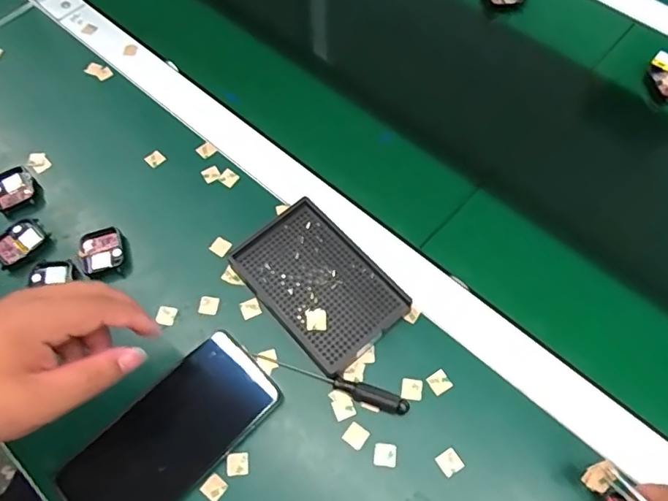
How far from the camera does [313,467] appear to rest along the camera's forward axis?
0.40m

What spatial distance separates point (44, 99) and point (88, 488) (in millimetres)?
417

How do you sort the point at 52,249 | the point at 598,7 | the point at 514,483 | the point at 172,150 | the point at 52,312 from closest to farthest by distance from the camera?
1. the point at 52,312
2. the point at 514,483
3. the point at 52,249
4. the point at 172,150
5. the point at 598,7

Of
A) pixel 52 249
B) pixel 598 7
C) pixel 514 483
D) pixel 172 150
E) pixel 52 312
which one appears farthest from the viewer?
pixel 598 7

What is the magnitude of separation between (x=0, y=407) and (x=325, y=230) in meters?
0.27

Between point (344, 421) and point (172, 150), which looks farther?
point (172, 150)

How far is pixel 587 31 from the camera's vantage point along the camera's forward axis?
1.992 feet

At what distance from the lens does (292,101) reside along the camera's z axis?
0.54 m

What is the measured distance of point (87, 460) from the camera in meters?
0.39

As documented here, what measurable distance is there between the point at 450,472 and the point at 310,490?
10.4cm

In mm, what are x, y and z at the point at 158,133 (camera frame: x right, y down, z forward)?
(-178, -119, 539)

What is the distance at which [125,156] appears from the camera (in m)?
0.53

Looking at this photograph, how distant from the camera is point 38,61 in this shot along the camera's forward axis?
59.7cm

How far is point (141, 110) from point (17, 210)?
0.16 metres

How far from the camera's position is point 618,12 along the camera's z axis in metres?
0.61

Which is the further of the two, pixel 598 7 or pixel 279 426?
pixel 598 7

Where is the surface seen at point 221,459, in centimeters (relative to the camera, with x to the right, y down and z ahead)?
(-8.4, 15.6, 39.7)

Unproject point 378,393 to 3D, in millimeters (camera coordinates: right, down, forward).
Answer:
(35, 110, 409)

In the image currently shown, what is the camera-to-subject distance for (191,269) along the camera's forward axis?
47.3 cm

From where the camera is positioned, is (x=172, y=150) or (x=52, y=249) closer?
(x=52, y=249)

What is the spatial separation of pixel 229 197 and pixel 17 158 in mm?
223

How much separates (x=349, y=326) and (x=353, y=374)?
0.125 ft

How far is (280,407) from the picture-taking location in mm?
416
